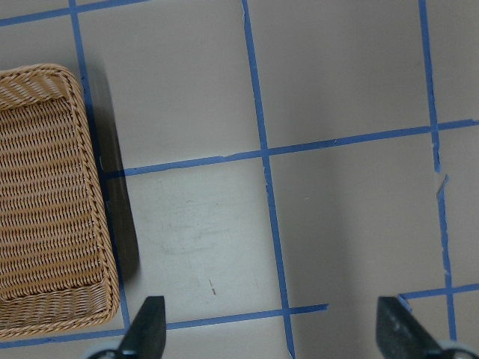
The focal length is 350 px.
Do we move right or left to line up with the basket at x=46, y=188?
left
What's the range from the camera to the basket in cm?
about 49.5 cm
